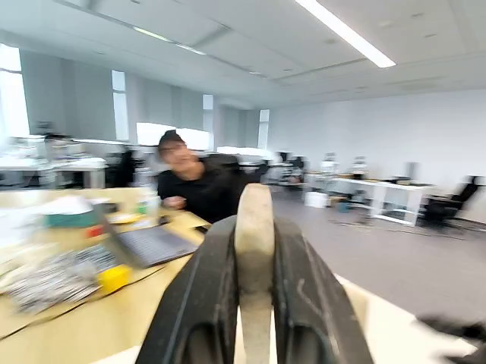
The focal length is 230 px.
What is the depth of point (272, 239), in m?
0.075
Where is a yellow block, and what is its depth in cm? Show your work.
Position in the image: (115, 277)
Endpoints: (110, 268), (120, 287)
Apparent span = sqrt((120 - 110)^2 + (287 - 268)^2) = 21 px
True span ≈ 5.6 cm
Distance from the camera = focal length * true span / apparent span = 230 * 5.6 / 21 = 61.3 cm
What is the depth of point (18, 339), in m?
0.434
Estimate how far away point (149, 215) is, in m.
1.140
